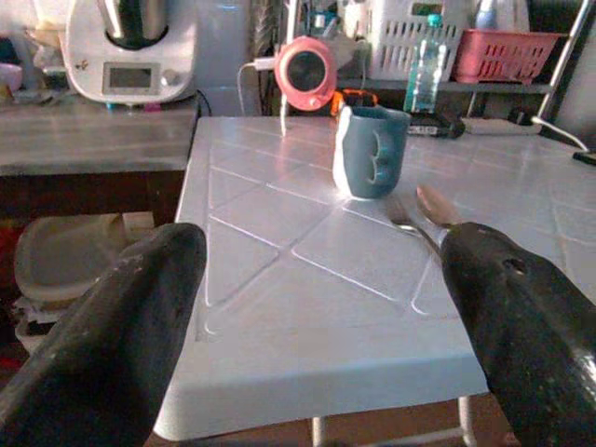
In camera coordinates, the spot at pixel [394, 298] has a depth of 262 mm.
In camera coordinates, the spot at pixel [264, 106] has a depth of 1011 mm.
The spot at pixel [512, 115] has a depth from the camera of 792 mm.
Of the spot at pixel [461, 86] and the spot at pixel [147, 266], the lower depth value goes to the spot at pixel [147, 266].
Measured from the camera, the spot at pixel [407, 109] is 838 mm away.
